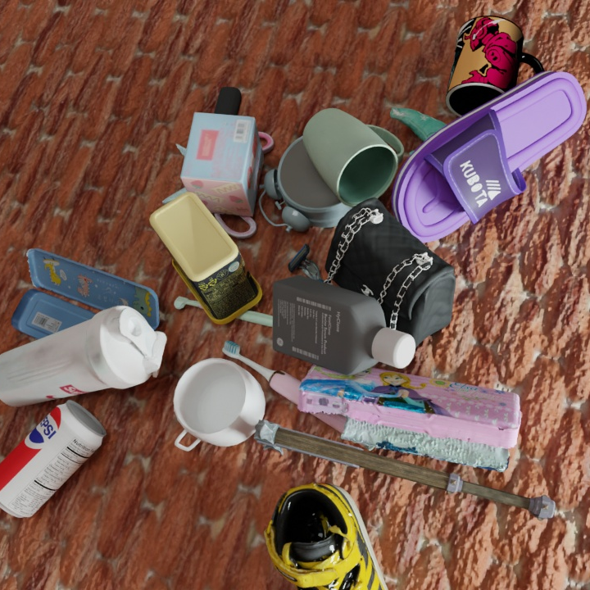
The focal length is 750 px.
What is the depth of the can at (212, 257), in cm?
90.8
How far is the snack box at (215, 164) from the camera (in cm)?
93.9
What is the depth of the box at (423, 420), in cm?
80.8
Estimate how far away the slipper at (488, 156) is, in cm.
85.9
